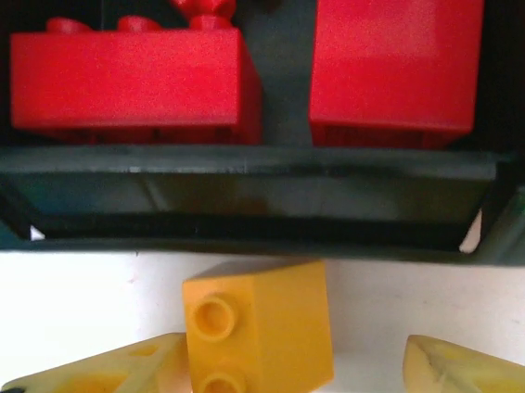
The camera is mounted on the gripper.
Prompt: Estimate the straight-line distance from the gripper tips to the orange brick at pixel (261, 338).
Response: About 1.9 centimeters

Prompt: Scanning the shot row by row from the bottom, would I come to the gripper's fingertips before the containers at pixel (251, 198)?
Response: Yes

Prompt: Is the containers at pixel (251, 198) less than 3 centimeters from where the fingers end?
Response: No

